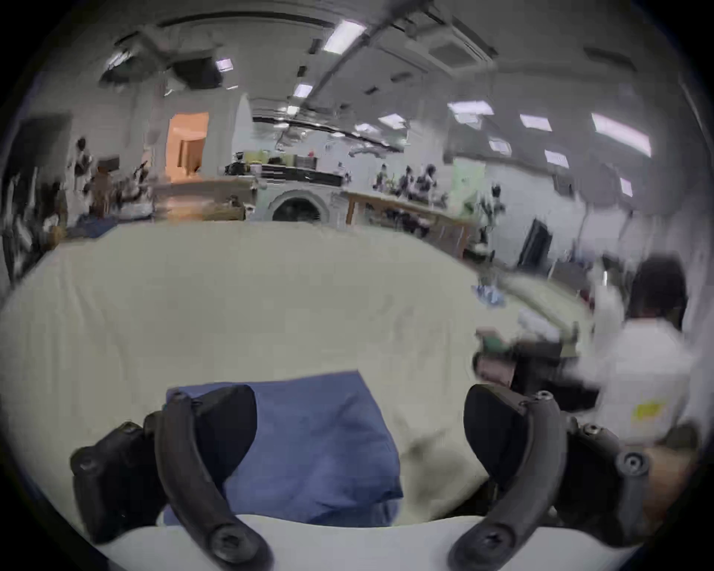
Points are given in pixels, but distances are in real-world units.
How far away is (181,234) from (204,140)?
5.958 metres

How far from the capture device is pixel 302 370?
0.922 feet

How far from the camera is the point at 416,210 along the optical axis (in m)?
1.739

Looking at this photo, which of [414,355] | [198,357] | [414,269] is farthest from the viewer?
[414,269]

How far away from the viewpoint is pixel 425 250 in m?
1.049

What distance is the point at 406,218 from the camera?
4.380 m

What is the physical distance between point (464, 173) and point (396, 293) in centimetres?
545.5

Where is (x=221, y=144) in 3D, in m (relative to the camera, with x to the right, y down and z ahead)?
(-3.640, -3.777, 4.055)

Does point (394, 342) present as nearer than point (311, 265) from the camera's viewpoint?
Yes

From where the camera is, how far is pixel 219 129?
3.784 meters

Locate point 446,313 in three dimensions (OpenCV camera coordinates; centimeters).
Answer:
(23.3, 7.1, 52.4)

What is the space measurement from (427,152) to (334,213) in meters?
6.194

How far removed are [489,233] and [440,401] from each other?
448.3cm

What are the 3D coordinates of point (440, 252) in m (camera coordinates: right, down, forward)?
(0.465, -0.190, 1.122)

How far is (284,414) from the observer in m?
0.214

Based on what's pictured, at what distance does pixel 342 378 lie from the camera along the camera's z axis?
0.286m

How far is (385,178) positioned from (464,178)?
8.905 ft

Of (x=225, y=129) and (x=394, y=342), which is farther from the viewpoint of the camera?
(x=225, y=129)

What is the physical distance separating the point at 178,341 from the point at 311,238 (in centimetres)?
63.2

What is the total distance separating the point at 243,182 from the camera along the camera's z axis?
3.787 feet

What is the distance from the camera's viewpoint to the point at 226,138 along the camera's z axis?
13.206ft

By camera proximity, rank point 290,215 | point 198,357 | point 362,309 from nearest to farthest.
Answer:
point 198,357 → point 362,309 → point 290,215

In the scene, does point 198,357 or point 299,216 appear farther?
point 299,216
